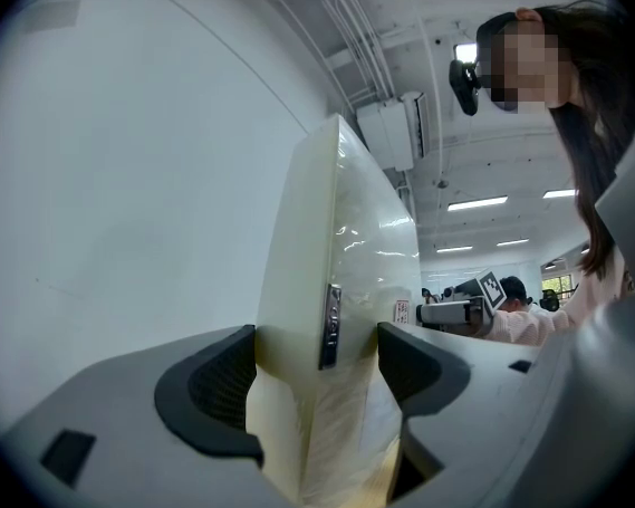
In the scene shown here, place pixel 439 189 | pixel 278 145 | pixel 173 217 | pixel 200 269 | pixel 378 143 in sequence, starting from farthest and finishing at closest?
pixel 439 189 > pixel 378 143 > pixel 278 145 > pixel 200 269 > pixel 173 217

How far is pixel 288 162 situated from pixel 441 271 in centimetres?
490.9

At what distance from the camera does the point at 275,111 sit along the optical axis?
0.666 metres

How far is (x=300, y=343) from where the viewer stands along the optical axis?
9.2cm

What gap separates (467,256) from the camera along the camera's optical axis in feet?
12.326

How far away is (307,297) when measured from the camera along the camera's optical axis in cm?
9.6

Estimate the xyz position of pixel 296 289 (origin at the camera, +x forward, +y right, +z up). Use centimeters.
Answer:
(10.0, -1.3, -2.2)

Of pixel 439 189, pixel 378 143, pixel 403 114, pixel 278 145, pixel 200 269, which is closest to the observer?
pixel 200 269

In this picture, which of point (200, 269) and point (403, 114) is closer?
point (200, 269)

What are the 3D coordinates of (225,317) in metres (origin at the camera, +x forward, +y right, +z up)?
(0.501, -0.299, -0.211)

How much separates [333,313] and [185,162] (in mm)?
571

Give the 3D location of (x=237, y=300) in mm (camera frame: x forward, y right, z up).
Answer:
(540, -274, -162)

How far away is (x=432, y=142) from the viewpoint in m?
1.773

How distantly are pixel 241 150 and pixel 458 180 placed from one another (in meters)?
3.513

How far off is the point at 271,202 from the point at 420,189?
3164 mm

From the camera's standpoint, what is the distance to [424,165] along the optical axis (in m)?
2.225

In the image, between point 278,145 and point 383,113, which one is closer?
point 278,145

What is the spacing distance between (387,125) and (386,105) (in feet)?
0.637

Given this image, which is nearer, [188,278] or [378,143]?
[188,278]

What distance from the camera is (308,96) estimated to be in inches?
36.13

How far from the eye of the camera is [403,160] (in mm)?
1663

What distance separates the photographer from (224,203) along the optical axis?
0.504 meters

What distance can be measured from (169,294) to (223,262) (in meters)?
0.188
